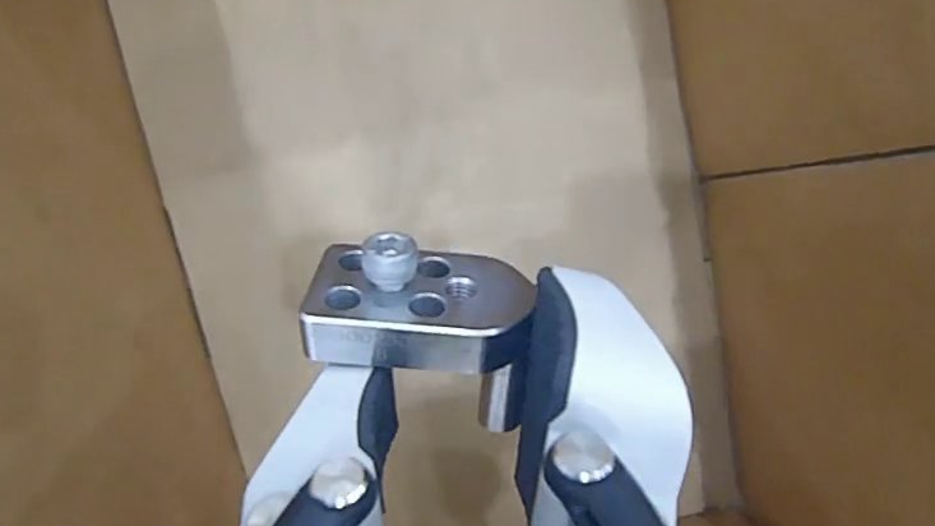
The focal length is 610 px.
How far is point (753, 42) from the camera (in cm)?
18.6
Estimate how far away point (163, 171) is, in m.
0.251
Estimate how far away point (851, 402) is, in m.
0.164
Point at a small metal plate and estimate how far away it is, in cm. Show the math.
Pixel: (464, 309)
Edge pixels: (303, 301), (528, 319)
Size in the image = √((528 - 303)² + (319 - 301)²) = 226 px
Actual size ≈ 4.0 cm
Distance = focal length · actual size / size in the image = 610 · 4.0 / 226 = 10.8 cm
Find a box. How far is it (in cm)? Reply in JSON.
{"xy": [96, 5], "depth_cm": 21.5}
